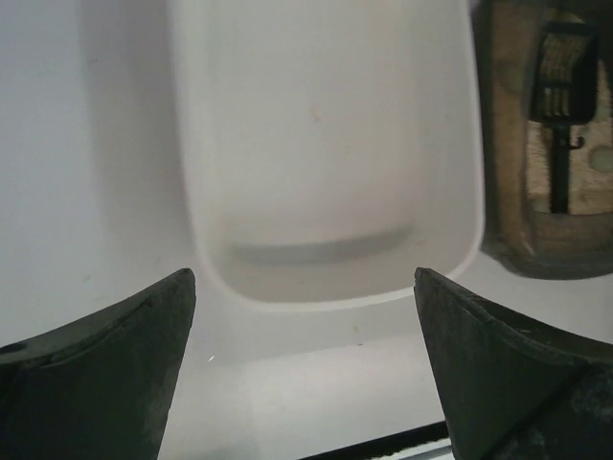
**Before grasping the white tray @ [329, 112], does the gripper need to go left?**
No.

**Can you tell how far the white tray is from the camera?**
0.401 meters.

